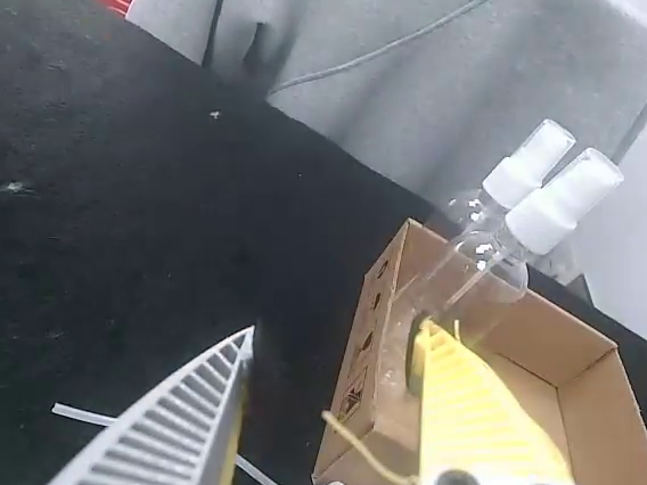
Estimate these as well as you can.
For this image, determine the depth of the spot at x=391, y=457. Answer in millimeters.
approximately 195 millimeters
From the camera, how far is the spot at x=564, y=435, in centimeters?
approximately 31.5 centimeters
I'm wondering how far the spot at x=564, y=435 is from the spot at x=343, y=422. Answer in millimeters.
approximately 167 millimeters
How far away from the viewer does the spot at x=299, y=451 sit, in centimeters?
approximately 22.6 centimeters
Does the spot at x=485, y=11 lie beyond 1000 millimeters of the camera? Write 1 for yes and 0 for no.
0
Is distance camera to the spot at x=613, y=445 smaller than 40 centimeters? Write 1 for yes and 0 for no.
1
